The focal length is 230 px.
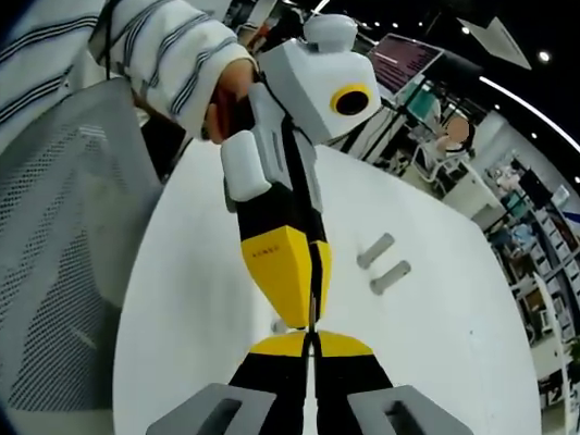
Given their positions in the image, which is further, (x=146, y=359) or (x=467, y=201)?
(x=467, y=201)

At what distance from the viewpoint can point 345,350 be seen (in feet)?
0.270

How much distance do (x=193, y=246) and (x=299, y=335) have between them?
181 millimetres

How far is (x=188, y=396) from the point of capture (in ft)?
0.453

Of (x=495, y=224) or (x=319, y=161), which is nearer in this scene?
(x=319, y=161)

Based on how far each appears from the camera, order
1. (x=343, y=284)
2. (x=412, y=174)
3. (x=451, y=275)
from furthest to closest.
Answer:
(x=412, y=174) → (x=451, y=275) → (x=343, y=284)

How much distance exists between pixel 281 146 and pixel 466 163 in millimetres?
4036

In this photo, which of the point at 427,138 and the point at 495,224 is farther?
the point at 495,224

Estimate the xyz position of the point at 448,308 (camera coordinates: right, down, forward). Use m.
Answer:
(0.309, 0.175, 0.348)

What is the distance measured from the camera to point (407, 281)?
34.8 centimetres

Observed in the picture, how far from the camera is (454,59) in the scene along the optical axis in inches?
44.41

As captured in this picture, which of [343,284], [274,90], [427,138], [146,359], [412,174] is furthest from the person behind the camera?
[412,174]

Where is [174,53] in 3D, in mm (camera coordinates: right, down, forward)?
(-93, -130, 131)

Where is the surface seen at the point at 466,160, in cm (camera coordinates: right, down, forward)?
(311.8, -108.6, 316.2)

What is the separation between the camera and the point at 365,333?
250mm

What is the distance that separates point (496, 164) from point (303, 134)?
5.745 m

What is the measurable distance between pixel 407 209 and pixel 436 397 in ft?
1.442

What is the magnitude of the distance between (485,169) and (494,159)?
35.9 centimetres

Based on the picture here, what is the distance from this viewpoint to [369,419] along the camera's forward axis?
3.9 centimetres

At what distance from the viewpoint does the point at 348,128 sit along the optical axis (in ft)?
0.509

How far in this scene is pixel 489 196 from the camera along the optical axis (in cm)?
245.2

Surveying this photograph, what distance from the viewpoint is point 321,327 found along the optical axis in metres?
0.236

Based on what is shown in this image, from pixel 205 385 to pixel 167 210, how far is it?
0.655 feet
